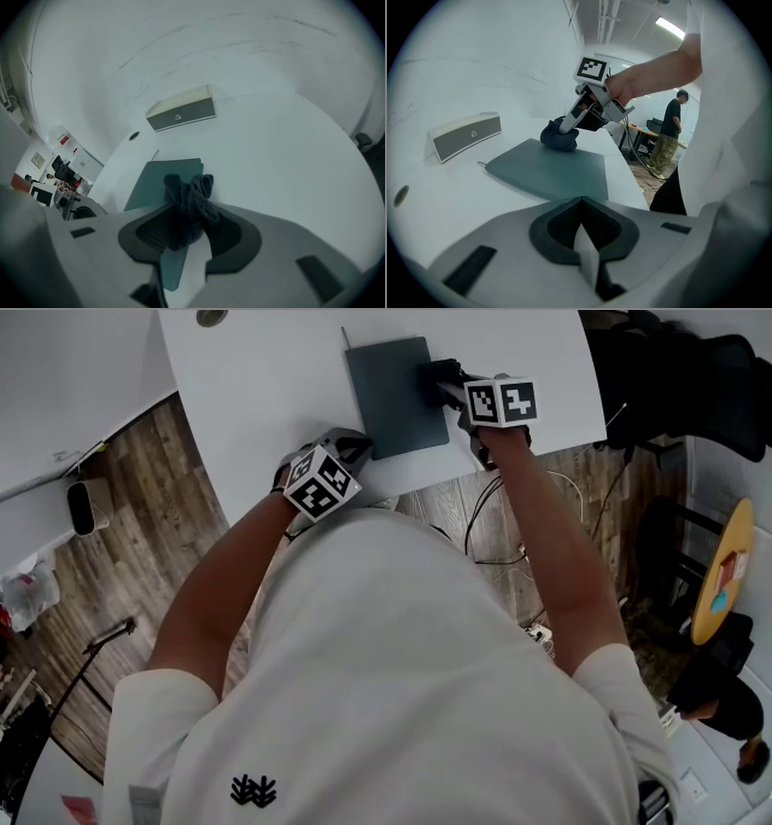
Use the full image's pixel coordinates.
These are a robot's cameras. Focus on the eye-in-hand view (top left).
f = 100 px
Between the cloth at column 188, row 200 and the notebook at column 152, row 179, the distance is 5.2 inches.
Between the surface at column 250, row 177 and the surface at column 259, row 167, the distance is 1.0 inches.
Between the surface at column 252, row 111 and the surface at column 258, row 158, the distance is 6.7 inches.
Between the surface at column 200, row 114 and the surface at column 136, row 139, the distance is 11.2 inches.
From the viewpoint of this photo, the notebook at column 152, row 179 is 7.7 inches away.
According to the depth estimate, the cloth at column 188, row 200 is 3.6 inches from the camera.
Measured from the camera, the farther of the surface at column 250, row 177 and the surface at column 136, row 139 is the surface at column 136, row 139.
